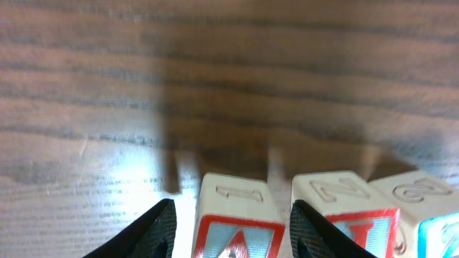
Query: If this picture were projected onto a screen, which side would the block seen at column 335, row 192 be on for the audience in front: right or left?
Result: right
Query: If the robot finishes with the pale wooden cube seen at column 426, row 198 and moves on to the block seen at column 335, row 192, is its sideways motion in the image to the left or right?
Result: left
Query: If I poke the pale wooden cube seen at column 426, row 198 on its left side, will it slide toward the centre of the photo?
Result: no
